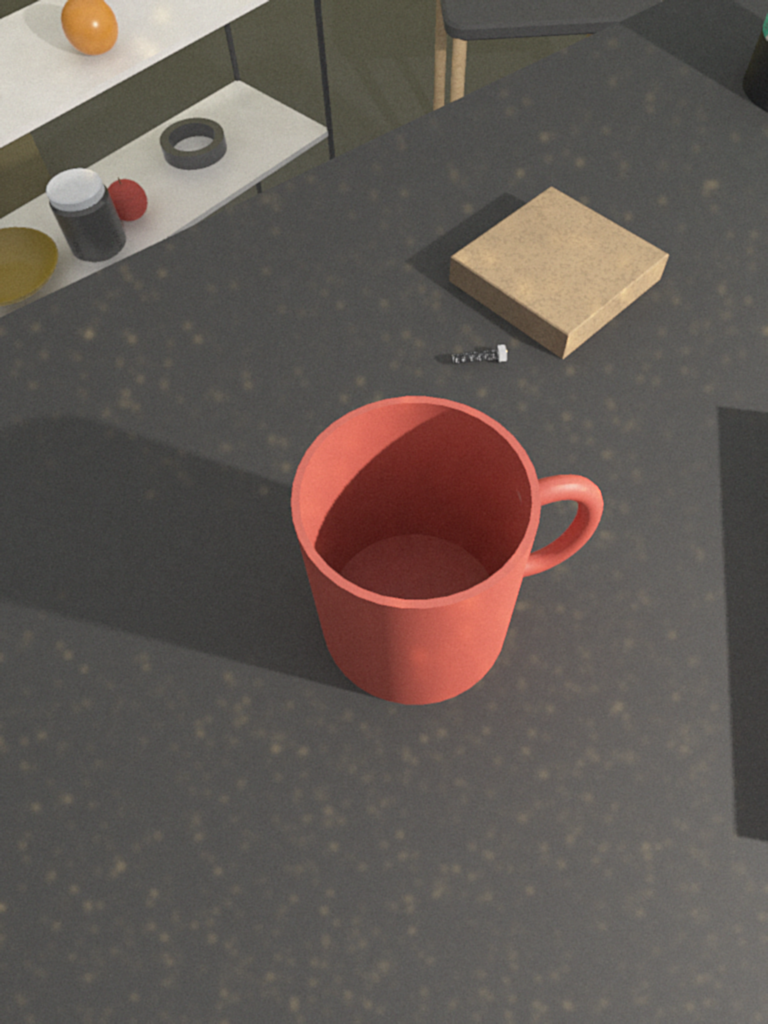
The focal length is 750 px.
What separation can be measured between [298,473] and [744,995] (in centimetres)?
25.8

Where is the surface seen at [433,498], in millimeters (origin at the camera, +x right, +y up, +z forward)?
(23, 6, 351)

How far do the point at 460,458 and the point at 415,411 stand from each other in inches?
1.28

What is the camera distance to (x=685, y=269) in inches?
18.90

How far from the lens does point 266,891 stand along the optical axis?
305 mm

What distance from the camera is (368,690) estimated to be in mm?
342

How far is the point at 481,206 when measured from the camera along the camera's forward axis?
0.52 m

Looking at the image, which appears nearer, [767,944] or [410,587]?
[767,944]

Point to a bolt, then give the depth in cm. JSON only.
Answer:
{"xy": [482, 356], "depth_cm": 43.9}

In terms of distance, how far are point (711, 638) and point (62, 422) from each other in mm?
366

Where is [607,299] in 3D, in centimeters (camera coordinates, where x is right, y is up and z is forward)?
(13.1, 12.5, 44.0)

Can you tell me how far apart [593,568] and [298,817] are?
0.598 feet

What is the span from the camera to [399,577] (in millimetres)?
371

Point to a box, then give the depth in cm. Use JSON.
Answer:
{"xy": [557, 270], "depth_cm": 45.4}

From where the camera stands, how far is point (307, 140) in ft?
4.11

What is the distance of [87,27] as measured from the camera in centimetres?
91.2

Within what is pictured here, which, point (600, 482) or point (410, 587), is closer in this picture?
point (410, 587)

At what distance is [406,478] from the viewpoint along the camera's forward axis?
0.34 meters

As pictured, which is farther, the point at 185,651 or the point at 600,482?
the point at 600,482
